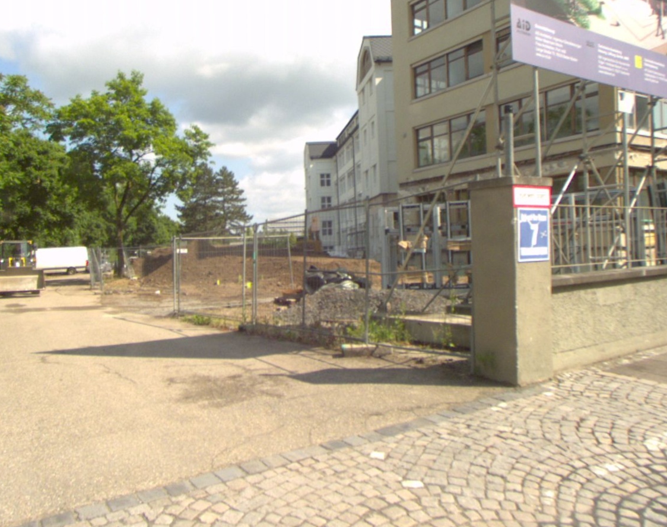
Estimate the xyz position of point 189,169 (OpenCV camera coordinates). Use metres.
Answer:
(-7.88, -4.97, 27.95)

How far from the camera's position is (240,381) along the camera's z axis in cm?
626

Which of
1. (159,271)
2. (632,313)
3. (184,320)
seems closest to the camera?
(632,313)

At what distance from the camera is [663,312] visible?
705 cm

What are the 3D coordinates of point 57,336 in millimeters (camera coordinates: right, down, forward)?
(-5734, 1489, 10473)

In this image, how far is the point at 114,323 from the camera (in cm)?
1274

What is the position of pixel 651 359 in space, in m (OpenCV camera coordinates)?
(3.65, 1.13, 6.84)

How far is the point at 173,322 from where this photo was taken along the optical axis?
1256 centimetres

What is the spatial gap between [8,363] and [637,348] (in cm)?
837

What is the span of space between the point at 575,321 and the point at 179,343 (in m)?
6.26

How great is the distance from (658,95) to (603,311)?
12.4ft

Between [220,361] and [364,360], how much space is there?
2125mm

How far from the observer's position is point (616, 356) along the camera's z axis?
6.40 metres

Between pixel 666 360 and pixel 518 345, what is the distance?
9.01 feet

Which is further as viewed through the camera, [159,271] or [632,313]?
[159,271]

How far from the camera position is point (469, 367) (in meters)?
6.28

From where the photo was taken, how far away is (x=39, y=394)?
18.9 feet

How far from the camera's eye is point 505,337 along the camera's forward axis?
5.18 meters

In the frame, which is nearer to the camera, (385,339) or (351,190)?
(385,339)

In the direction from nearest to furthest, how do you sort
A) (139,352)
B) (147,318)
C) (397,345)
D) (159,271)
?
(397,345)
(139,352)
(147,318)
(159,271)

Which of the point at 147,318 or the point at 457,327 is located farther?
the point at 147,318

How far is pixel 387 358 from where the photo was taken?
22.4ft

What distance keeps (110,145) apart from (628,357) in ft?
89.0
